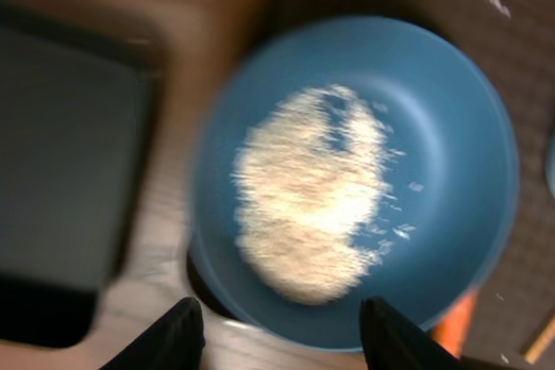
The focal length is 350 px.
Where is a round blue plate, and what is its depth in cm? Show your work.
Position in the image: (375, 54)
Opposite edges: (302, 344), (409, 24)
Apparent size = sqrt((409 - 302)**2 + (344 - 24)**2) = 337 px
True size ~ 20.0 cm
Depth = focal length * true size / apparent size = 350 * 20.0 / 337 = 20.8 cm
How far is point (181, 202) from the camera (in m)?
0.240
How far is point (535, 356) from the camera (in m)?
0.303
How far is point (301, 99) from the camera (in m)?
0.230
